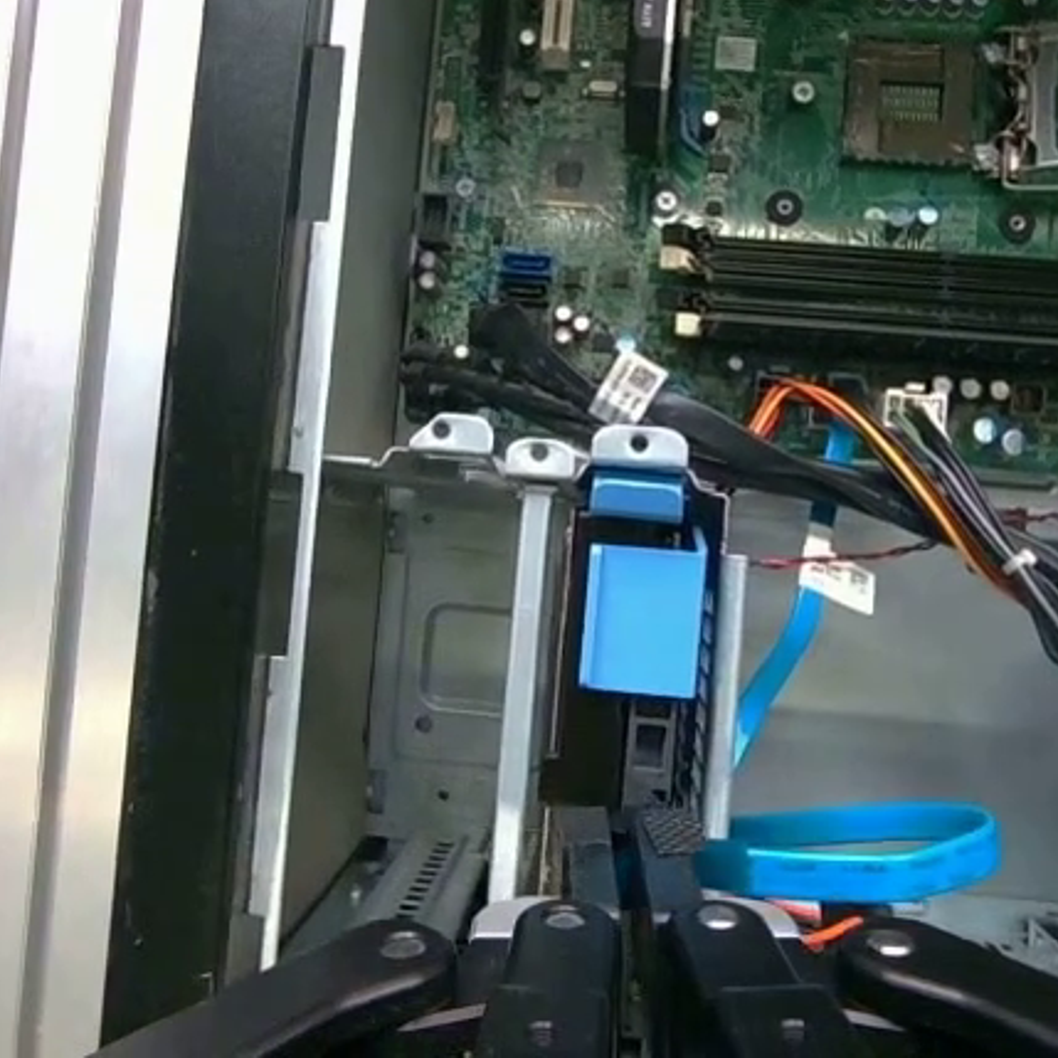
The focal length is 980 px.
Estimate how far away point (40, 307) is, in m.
0.35
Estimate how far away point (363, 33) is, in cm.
17.5
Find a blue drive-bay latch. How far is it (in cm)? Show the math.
Location: (647, 588)
Edges: (641, 694), (654, 433)
Size in the image = sqrt((654 - 641)**2 + (694 - 433)**2) = 261 px
True size ~ 4.7 cm
Depth = focal length * true size / size in the image = 980 * 4.7 / 261 = 17.6 cm
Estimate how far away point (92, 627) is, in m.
0.34
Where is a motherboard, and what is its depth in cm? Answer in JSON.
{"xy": [728, 97], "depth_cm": 32.3}
